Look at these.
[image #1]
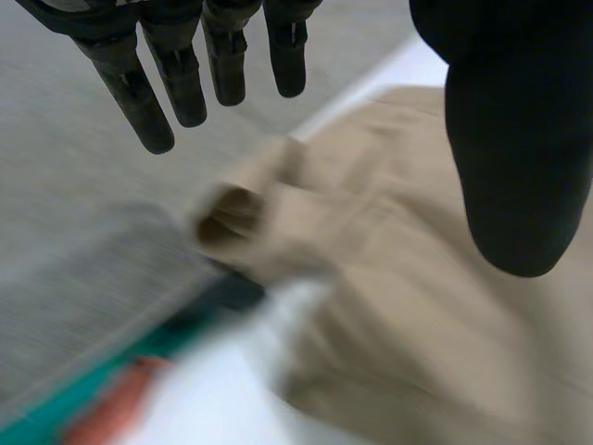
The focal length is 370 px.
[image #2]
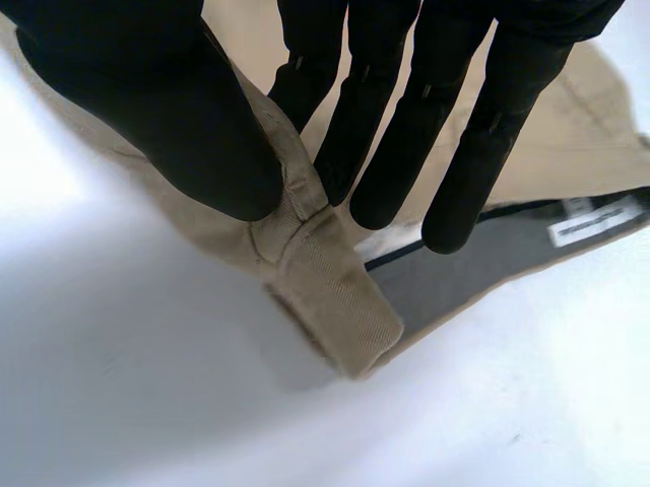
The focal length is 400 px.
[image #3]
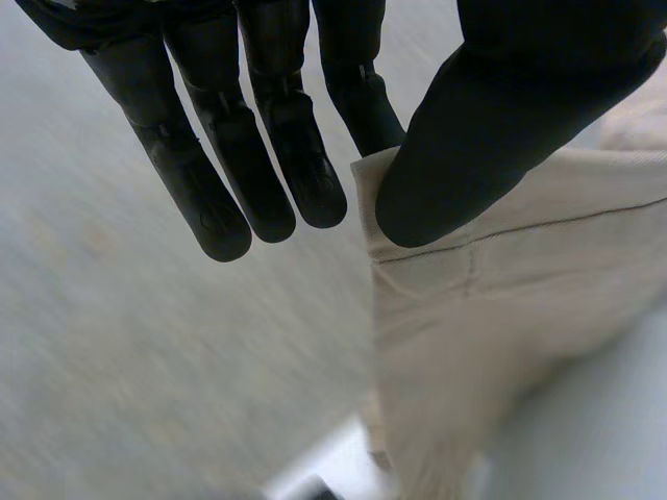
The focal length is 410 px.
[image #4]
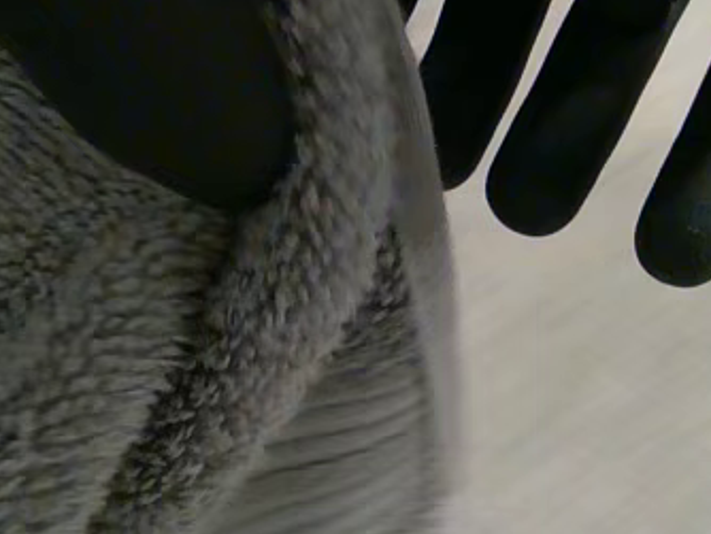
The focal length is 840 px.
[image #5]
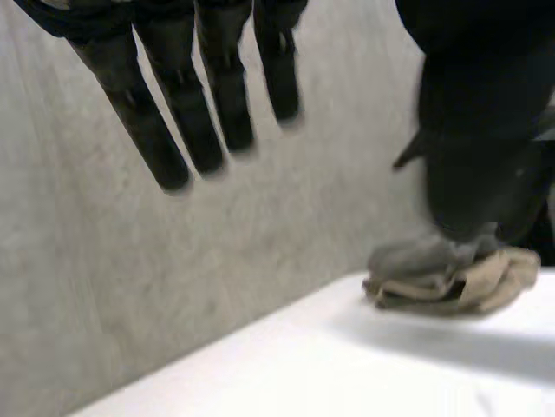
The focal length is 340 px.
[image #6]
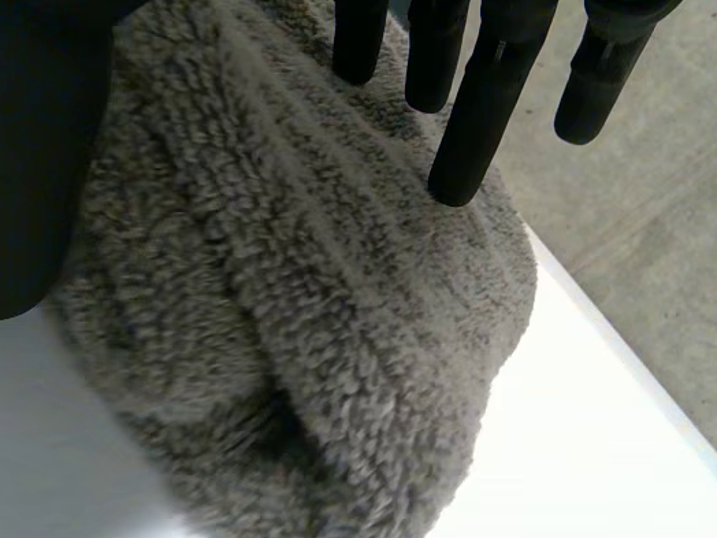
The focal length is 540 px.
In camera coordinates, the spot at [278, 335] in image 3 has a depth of 58.5 cm.
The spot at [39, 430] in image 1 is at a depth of 29.2 cm.
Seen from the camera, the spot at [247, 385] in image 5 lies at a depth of 47.9 cm.
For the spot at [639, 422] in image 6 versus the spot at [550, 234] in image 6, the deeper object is the spot at [550, 234] in image 6.
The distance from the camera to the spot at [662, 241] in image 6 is 65.7 cm.
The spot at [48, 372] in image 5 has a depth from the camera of 53.2 cm.
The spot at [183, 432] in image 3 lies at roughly 53.7 cm from the camera.
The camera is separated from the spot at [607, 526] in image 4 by 47.2 cm.
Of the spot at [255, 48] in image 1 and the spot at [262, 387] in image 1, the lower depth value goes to the spot at [262, 387] in image 1.
